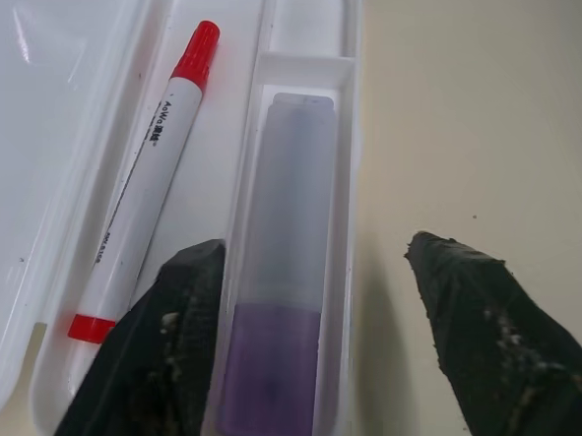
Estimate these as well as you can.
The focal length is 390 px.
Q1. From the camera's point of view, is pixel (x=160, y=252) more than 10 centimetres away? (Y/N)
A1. Y

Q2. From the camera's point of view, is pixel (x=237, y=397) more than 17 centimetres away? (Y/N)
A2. N

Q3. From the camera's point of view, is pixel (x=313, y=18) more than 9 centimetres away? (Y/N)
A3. Y

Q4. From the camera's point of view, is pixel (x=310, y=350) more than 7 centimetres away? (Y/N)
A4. Y

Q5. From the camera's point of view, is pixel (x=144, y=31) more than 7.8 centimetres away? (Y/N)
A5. Y

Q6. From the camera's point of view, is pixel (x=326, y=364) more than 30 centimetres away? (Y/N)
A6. N

